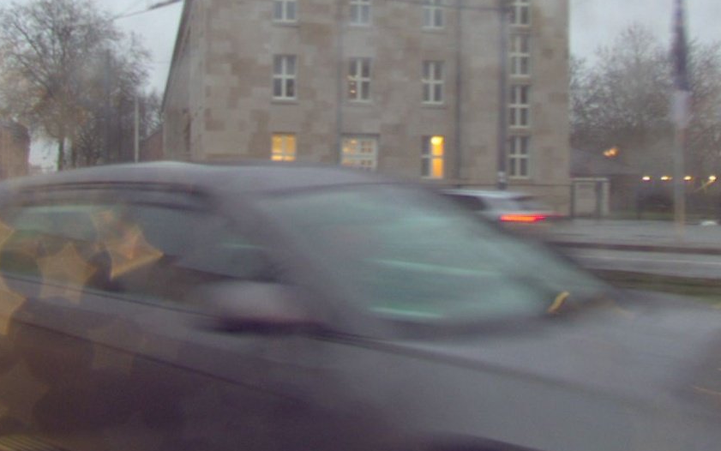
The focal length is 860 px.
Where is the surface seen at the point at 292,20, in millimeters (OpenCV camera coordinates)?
(-3454, -10129, 42802)

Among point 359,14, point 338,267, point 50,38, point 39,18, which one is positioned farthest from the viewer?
point 50,38

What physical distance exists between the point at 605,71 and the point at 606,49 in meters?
3.20

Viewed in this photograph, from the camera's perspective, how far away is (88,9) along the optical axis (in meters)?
66.0

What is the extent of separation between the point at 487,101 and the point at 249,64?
11095mm

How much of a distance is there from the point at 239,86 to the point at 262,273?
35.3m

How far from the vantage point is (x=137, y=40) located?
64832 millimetres

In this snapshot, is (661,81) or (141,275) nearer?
(141,275)

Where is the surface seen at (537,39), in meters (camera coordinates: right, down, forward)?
(8.30, -8.52, 40.52)

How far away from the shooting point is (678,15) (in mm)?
22273

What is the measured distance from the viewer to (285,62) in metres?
39.2

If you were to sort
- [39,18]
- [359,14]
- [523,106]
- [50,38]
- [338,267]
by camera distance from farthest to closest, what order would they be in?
[50,38] > [39,18] > [523,106] > [359,14] > [338,267]

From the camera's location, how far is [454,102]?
4110 cm

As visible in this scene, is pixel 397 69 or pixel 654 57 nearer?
pixel 397 69

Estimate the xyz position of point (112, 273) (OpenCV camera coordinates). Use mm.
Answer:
(-1213, 224, 4118)

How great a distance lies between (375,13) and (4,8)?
36.1 metres

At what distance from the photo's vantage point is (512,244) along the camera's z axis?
3.61 metres

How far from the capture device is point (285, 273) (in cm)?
392

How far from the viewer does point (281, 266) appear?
13.4ft

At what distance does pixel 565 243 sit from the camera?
11.4ft

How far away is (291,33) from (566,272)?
36.7 m

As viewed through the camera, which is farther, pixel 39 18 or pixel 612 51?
pixel 612 51

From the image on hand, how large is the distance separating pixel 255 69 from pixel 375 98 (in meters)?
5.79
